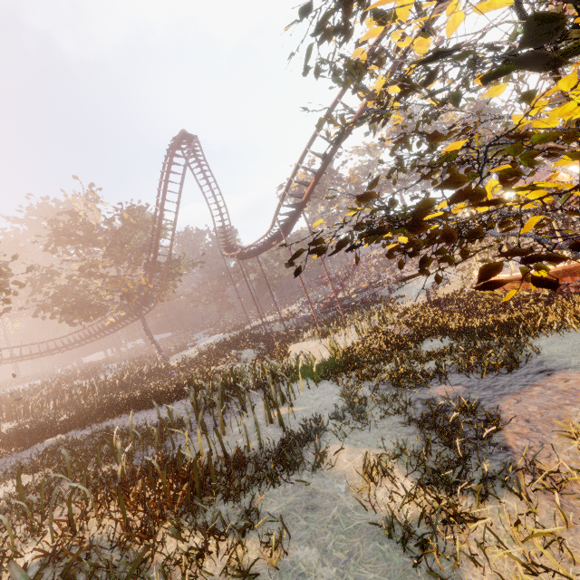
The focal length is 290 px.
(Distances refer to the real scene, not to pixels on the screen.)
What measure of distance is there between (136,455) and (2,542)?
2.74 m

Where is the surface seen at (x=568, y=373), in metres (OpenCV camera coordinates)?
(5.32, 1.60, 5.54)

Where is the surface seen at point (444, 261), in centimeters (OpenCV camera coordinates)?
(217, -40, 407)

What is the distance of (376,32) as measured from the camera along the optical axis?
9.50ft

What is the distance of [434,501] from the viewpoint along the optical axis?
350cm

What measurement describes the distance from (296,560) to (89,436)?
36.2 feet

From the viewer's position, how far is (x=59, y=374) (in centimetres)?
3944

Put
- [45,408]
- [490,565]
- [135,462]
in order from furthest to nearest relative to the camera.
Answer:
[45,408] > [135,462] > [490,565]

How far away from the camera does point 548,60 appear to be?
35.8 inches

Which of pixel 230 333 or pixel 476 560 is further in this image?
pixel 230 333

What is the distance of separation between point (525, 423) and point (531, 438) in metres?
0.38

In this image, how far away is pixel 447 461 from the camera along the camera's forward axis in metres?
4.40

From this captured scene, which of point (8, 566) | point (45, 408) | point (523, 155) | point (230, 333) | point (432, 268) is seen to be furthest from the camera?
point (230, 333)

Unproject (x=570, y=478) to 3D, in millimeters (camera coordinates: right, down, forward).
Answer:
(3259, 2185, 3369)

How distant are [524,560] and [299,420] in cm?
481

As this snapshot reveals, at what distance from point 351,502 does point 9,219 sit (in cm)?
8574

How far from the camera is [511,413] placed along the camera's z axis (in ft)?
16.5

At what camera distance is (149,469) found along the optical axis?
17.7 ft

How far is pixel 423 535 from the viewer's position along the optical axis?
323 centimetres

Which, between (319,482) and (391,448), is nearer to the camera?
(319,482)

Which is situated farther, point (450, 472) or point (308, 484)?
point (308, 484)

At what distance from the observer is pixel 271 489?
4695 mm

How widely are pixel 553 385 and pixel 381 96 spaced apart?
19.4ft
